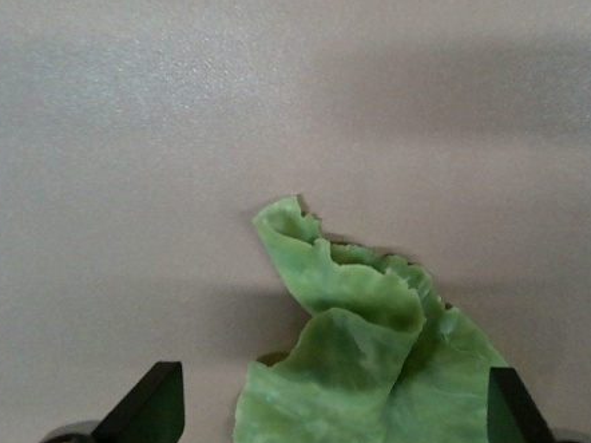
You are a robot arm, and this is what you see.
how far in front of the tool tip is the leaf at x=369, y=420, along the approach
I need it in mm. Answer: 22
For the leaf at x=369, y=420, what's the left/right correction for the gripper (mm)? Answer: right 10
